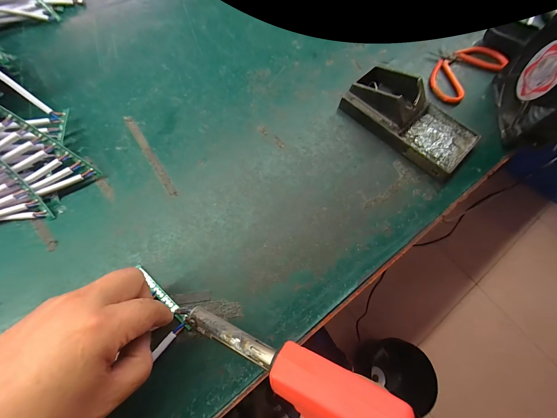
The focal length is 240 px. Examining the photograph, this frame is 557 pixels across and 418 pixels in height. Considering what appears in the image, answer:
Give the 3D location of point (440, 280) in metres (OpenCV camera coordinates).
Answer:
(0.695, 0.304, 1.016)

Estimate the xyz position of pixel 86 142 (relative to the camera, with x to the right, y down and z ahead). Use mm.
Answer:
(-233, -81, 289)

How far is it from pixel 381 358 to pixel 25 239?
100.8cm

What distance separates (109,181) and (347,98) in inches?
11.94

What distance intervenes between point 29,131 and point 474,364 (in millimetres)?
1631

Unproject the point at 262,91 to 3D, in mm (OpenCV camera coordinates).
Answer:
(-23, -162, 328)

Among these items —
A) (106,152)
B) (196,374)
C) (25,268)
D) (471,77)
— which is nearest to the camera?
(196,374)

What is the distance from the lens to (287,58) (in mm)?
355

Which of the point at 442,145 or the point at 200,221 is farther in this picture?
the point at 442,145

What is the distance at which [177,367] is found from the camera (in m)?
0.206

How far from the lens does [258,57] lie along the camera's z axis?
1.165ft

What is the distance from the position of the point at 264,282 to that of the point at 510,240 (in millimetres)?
1260

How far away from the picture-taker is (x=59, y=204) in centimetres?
25.5

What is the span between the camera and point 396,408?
129 millimetres

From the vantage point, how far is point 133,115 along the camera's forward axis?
30.5 centimetres

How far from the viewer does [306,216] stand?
26.0cm

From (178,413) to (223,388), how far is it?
39 mm

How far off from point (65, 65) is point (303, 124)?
0.353 m

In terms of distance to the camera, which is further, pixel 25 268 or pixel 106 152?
pixel 106 152

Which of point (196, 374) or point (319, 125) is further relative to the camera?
point (319, 125)

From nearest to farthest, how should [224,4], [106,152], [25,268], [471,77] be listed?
[25,268], [106,152], [471,77], [224,4]

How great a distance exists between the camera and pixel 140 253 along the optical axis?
240 mm

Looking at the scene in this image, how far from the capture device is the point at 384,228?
259 mm
